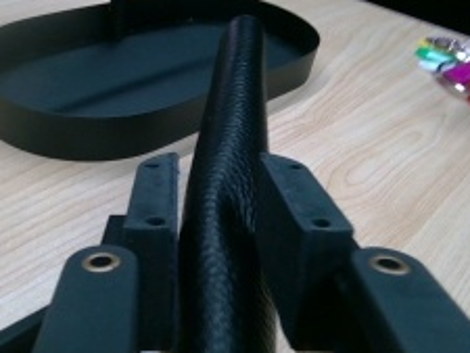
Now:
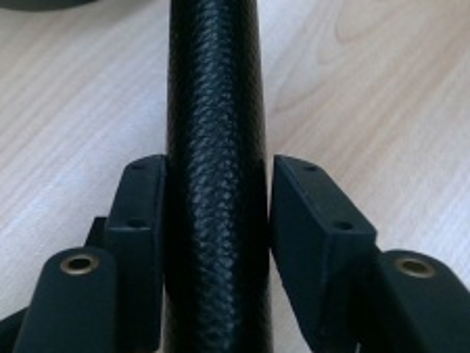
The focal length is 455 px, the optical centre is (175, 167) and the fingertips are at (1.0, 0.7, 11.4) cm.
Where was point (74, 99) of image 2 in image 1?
[68, 223]
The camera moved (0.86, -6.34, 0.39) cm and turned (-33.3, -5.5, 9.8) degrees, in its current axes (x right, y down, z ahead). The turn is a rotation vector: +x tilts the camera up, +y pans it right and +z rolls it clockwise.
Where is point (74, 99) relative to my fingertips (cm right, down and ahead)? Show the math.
Same point in image 1: (68, 223)
Lens distortion: small
Corrected for the turn = (68, 223) rotated by (33.3, 5.5, -9.8) degrees = (94, -39)
Parallax in y = -39 - 99 = -138 px
Pixels from centre = -39 - 167 = -206 px
Depth = (focal length × move down - pixels from centre × move ahead) / parallax = (455 × (-6.34) - (-206) × 0.39) / (-138) = (-2884.7 - (-80.34)) / (-138) = -2804.36 / (-138) = 20.3 cm
Right of the camera = (x - centre x) × depth / focal length = (74 - 175) × 20.3 / 455 = -4.5 cm
Down from the camera = (y - centre y) × depth / focal length = (99 - 167) × 20.3 / 455 = -3.0 cm
Offset = (right, down, depth) - fingertips = (-4.5, -3.0, 20.3) - (1.0, 0.7, 11.4) = (-5.5, -3.7, 8.9) cm
Is that point where the fingertips would close? no
